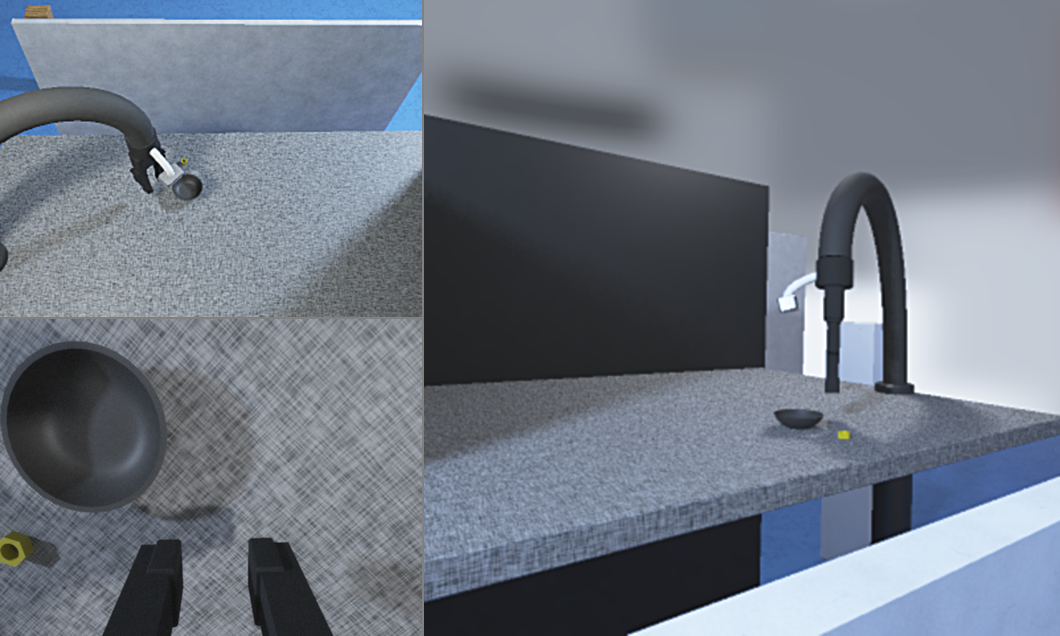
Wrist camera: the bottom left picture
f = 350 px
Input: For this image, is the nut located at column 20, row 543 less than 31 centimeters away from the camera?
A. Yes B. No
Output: A.
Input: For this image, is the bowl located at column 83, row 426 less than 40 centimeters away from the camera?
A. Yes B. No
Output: A.
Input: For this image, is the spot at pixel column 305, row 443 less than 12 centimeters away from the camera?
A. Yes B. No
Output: B.
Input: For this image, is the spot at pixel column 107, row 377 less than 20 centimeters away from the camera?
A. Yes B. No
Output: A.
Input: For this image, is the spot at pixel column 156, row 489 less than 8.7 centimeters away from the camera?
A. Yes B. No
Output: B.
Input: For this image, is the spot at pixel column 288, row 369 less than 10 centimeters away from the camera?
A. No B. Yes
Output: A.
